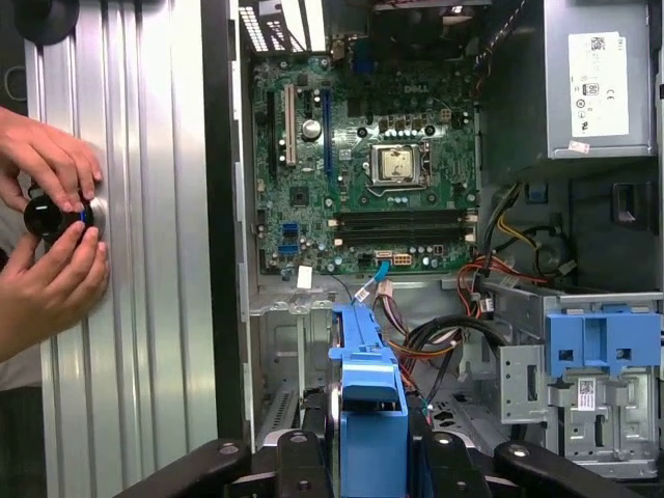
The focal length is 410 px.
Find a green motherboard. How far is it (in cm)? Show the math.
Position in the image: (365, 158)
Opposite edges: (255, 166), (474, 162)
Apparent span = √((474 - 255)² + (166 - 162)²) = 219 px
True span ≈ 24.4 cm
Distance from the camera = focal length · true span / apparent span = 410 · 24.4 / 219 = 45.7 cm
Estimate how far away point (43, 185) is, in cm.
42.2
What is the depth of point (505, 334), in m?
0.383
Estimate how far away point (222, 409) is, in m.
0.307
